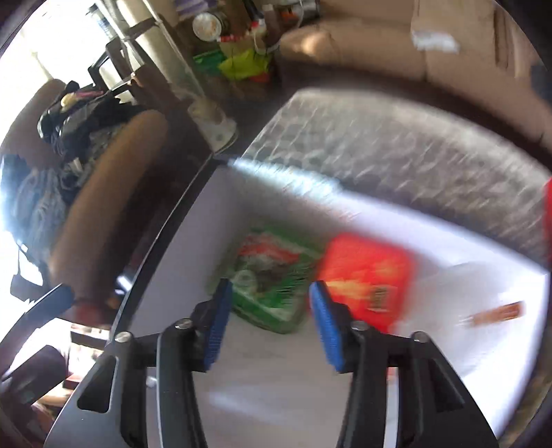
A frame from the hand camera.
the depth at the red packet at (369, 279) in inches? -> Somewhere near 5.7 inches.
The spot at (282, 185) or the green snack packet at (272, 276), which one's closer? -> That would be the spot at (282, 185).
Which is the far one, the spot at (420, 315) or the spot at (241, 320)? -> It would be the spot at (241, 320).
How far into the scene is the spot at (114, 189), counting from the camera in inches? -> The spot at (114, 189) sits about 19.6 inches away.
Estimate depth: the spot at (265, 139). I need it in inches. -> Somewhere near 13.3 inches.
